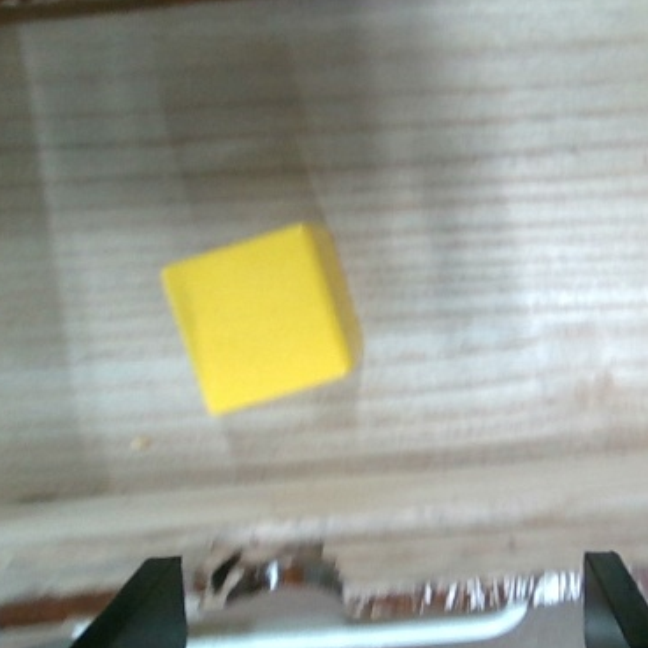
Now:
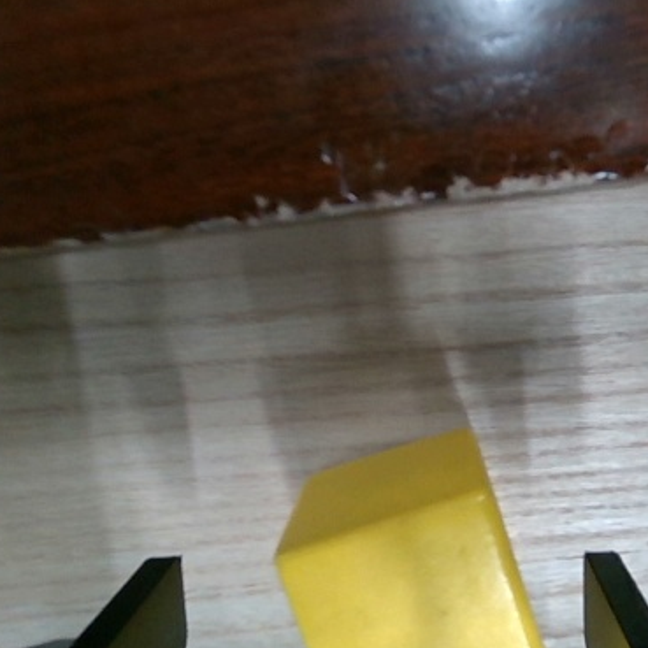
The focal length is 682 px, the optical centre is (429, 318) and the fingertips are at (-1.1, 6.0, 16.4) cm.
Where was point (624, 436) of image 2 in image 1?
[441, 238]
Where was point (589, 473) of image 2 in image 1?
[416, 267]
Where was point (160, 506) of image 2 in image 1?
[100, 285]
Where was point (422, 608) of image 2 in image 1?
[264, 303]
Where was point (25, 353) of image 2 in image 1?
[3, 167]
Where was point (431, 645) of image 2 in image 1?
[270, 332]
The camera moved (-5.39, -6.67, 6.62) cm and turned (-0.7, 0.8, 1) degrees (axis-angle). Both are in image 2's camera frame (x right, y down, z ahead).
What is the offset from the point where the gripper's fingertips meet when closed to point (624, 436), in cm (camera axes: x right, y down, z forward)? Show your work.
Same point in image 1: (441, 238)
Lens distortion: small
Without the rotation = (441, 238) rotated by (0.7, -0.8, -1) degrees = (430, 229)
Parallax in y = 229 − 436 = -207 px
Pixels from centre = 229 − 318 = -89 px
Depth = (focal length × move down − pixels from centre × move ahead) ÷ parallax = (682 × (-6.67) − (-89) × 6.62) ÷ (-207) = (-4548.94 − (-589.18)) ÷ (-207) = -3959.76 ÷ (-207) = 19.1 cm
Right of the camera = (x − centre x) × depth ÷ focal length = (624 − 429) × 19.1 ÷ 682 = 5.5 cm
Down from the camera = (y − centre y) × depth ÷ focal length = (436 − 318) × 19.1 ÷ 682 = 3.3 cm
Offset = (right, down, depth) − fingertips = (5.5, 3.3, 19.1) − (-1.1, 6.0, 16.4) = (6.6, -2.7, 2.7) cm
Would the fingertips close on that exact spot? no
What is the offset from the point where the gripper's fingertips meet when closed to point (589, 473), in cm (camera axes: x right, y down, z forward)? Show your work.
Same point in image 1: (416, 267)
Lens distortion: small
Without the rotation = (416, 267) rotated by (0.7, -0.8, -1) degrees = (405, 259)
Parallax in y = 259 − 473 = -214 px
Pixels from centre = 259 − 318 = -59 px
Depth = (focal length × move down − pixels from centre × move ahead) ÷ parallax = (682 × (-6.67) − (-59) × 6.62) ÷ (-214) = (-4548.94 − (-390.58)) ÷ (-214) = -4158.36 ÷ (-214) = 19.4 cm
Right of the camera = (x − centre x) × depth ÷ focal length = (589 − 429) × 19.4 ÷ 682 = 4.6 cm
Down from the camera = (y − centre y) × depth ÷ focal length = (473 − 318) × 19.4 ÷ 682 = 4.4 cm
Offset = (right, down, depth) − fingertips = (4.6, 4.4, 19.4) − (-1.1, 6.0, 16.4) = (5.7, -1.6, 3.0) cm
Would the fingertips close on that exact spot? no
